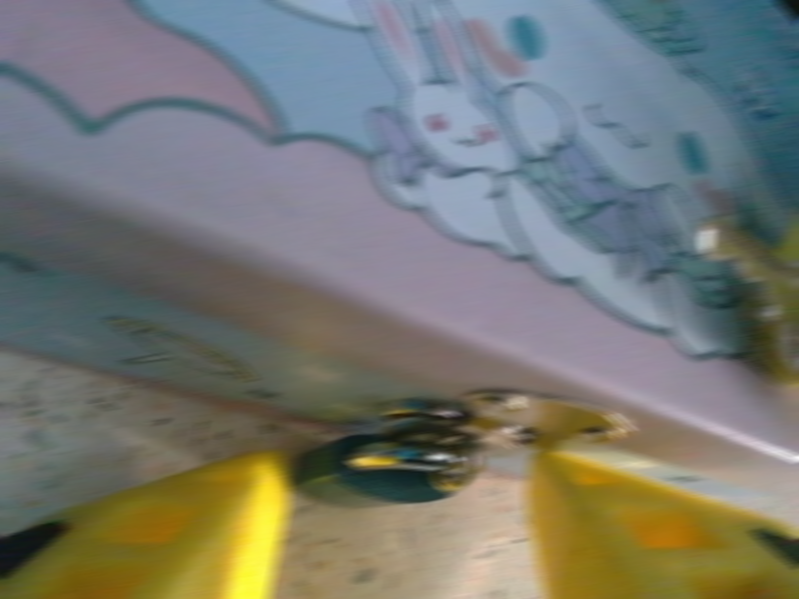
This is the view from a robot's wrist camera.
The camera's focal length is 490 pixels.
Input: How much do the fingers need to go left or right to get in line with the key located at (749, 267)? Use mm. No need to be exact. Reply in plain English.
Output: Laterally, the key located at (749, 267) lies away from the gripper tips by 46 mm right.
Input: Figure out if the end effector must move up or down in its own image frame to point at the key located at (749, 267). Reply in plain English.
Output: In the wrist camera image, pointing straight at the key located at (749, 267) requires the gripper to move up.
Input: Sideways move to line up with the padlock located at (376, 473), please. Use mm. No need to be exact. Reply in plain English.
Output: Lining my fingers up with the padlock located at (376, 473) takes a sideways move of 5 mm left.
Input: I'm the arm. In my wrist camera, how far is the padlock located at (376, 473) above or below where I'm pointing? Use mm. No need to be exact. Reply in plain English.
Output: In the end effector frame, the vertical misalignment between the approach axis and the padlock located at (376, 473) is 6 mm up.
